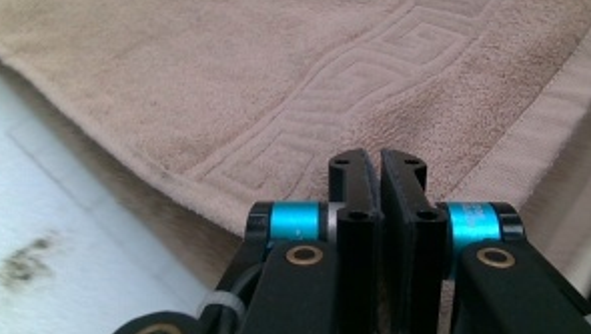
At what distance from the camera does the point at x=99, y=73 appear, in meters? A rough figure will do. Just the number.

0.23

Can you tell me which is farther away, the point at x=89, y=261 or the point at x=419, y=293?

point at x=89, y=261

How far is the point at x=281, y=131 from where the picture was taken, in meters? A rough figure will do. Just the number.

0.18

Measure how much further back the point at x=181, y=49 is relative to the point at x=505, y=119. Give it in meters. A rough figure will do. Just the number.

0.06

Depth of the point at x=247, y=79 from the viewer, in meters? A rough figure will do. Just the number.

0.21

Report the point-to-point distance between the point at x=419, y=293 and the point at x=181, y=49. Give it in meters. A rough figure will do. Just the number.

0.19

